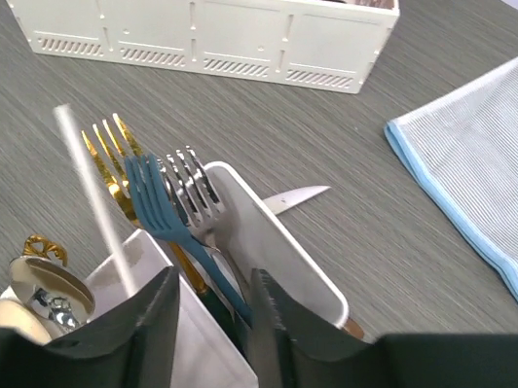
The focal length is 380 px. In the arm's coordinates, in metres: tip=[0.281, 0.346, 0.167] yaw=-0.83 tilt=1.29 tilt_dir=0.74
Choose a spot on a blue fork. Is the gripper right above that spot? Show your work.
Blue fork: pixel (162, 223)
Spot straight below the gripper: (211, 322)
Error right in the picture ≈ -0.025 m
Error up in the picture ≈ 0.032 m
Picture right, in the arm's axes = (cos(yaw), sin(yaw)) = (cos(-0.83), sin(-0.83)) = (0.675, -0.738)
Picture up, in the arm's axes = (-sin(yaw), cos(yaw)) = (0.738, 0.675)
Move = error right × picture right + error up × picture up = -0.025 × (0.675, -0.738) + 0.032 × (0.738, 0.675) = (0.007, 0.040) m
Goal = tip + move = (0.281, 0.346) + (0.007, 0.040) = (0.288, 0.386) m
Length of the move = √(0.007² + 0.040²) = 0.041 m
Lined up (within 0.02 m)? 0.041 ≥ 0.02, so no
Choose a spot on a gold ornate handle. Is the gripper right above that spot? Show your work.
Gold ornate handle: pixel (38, 245)
Spot straight below the gripper: (211, 322)
Error right in the picture ≈ -0.083 m
Error up in the picture ≈ 0.023 m
Picture right, in the arm's axes = (cos(yaw), sin(yaw)) = (cos(-0.83), sin(-0.83)) = (0.675, -0.738)
Picture up, in the arm's axes = (-sin(yaw), cos(yaw)) = (0.738, 0.675)
Move = error right × picture right + error up × picture up = -0.083 × (0.675, -0.738) + 0.023 × (0.738, 0.675) = (-0.039, 0.077) m
Goal = tip + move = (0.281, 0.346) + (-0.039, 0.077) = (0.242, 0.423) m
Length of the move = √((-0.039)² + 0.077²) = 0.086 m
Lined up (within 0.02 m)? 0.086 ≥ 0.02, so no
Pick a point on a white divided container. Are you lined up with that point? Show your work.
White divided container: pixel (319, 44)
Spot straight below the gripper: (211, 322)
Error right in the picture ≈ 0.088 m
Error up in the picture ≈ 0.237 m
Picture right, in the arm's axes = (cos(yaw), sin(yaw)) = (cos(-0.83), sin(-0.83)) = (0.675, -0.738)
Picture up, in the arm's axes = (-sin(yaw), cos(yaw)) = (0.738, 0.675)
Move = error right × picture right + error up × picture up = 0.088 × (0.675, -0.738) + 0.237 × (0.738, 0.675) = (0.234, 0.095) m
Goal = tip + move = (0.281, 0.346) + (0.234, 0.095) = (0.515, 0.441) m
Length of the move = √(0.234² + 0.095²) = 0.253 m
Lined up (within 0.02 m)? 0.253 ≥ 0.02, so no
